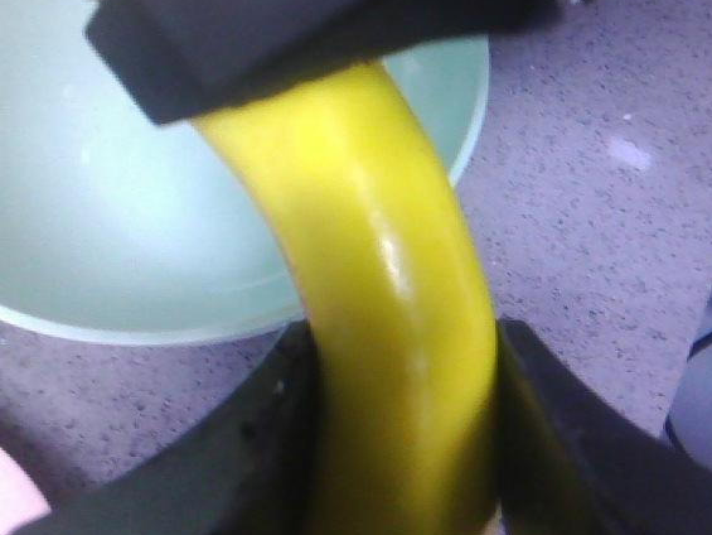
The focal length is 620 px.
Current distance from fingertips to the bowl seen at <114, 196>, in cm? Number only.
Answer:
18.6
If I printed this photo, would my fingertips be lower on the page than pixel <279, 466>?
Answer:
no
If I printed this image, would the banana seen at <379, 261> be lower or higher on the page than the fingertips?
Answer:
higher
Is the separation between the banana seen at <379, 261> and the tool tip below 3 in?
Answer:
yes
